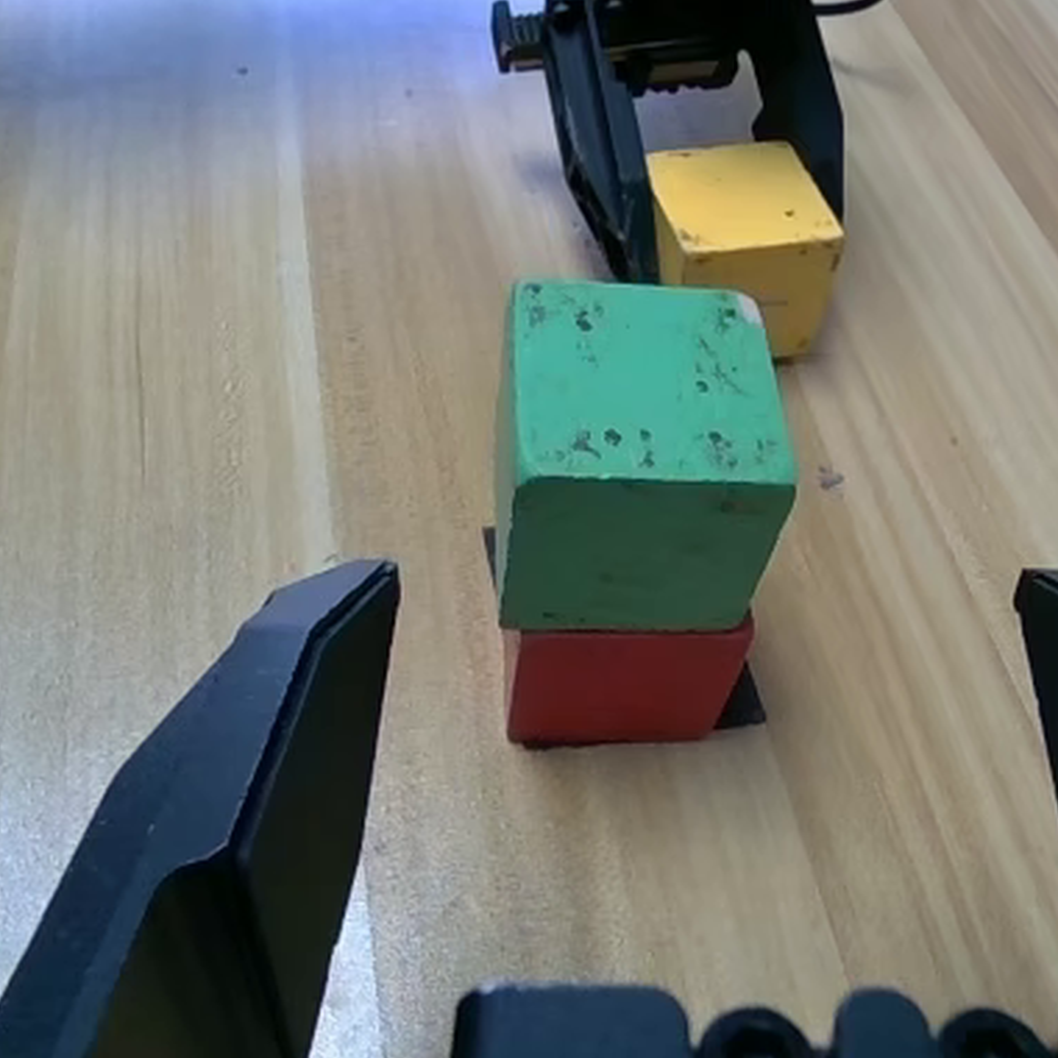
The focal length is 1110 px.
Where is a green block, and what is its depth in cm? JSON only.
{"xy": [647, 455], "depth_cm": 15.2}
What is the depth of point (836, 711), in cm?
22.7
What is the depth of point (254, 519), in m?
0.233
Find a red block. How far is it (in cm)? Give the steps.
Pixel: (627, 686)
Edges: (511, 693), (738, 677)
Size in pixels = sqrt((738 - 511)^2 + (693 - 677)^2) = 228 px
Real size: about 4.1 cm
Depth = focal length * real size / size in pixels = 1110 * 4.1 / 228 = 20.0 cm
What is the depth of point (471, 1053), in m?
0.058
